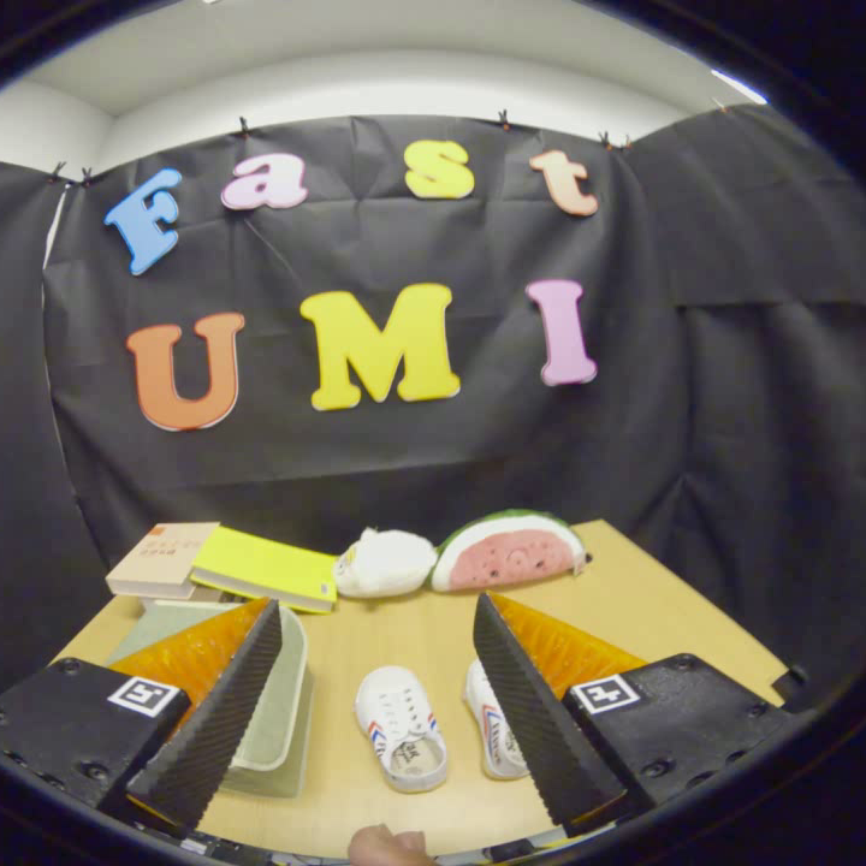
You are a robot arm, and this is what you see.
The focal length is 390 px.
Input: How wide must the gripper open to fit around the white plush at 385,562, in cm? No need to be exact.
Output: 17 cm
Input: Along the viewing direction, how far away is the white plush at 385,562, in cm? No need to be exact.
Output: 62 cm
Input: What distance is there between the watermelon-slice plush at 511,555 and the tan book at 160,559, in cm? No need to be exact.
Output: 61 cm
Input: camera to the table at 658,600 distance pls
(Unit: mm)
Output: 469 mm
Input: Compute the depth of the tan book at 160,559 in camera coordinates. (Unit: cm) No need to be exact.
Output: 57 cm
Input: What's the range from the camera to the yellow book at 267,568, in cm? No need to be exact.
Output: 62 cm
